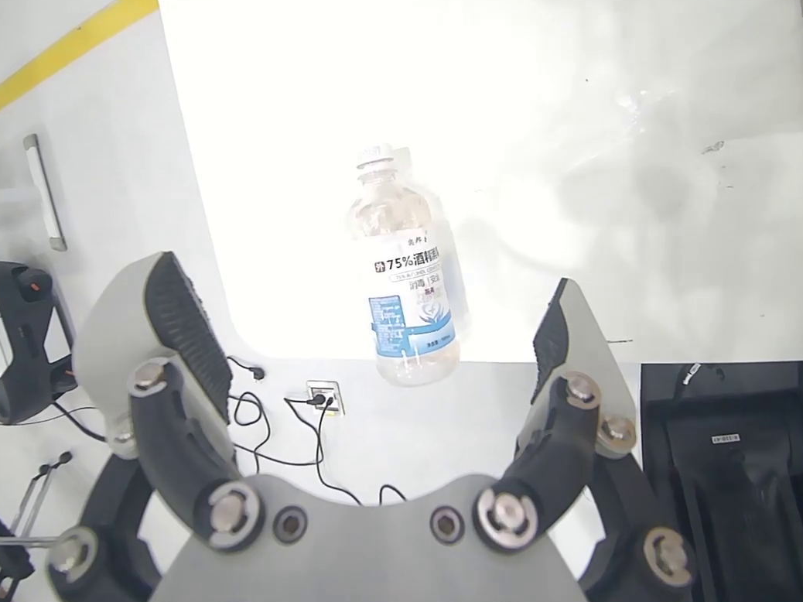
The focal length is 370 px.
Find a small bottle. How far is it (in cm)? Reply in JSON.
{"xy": [389, 219], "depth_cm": 26.4}
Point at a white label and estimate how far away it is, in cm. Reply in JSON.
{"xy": [403, 278], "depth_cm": 25.0}
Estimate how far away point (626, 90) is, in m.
0.221
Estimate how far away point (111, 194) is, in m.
1.292
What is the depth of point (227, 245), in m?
0.369
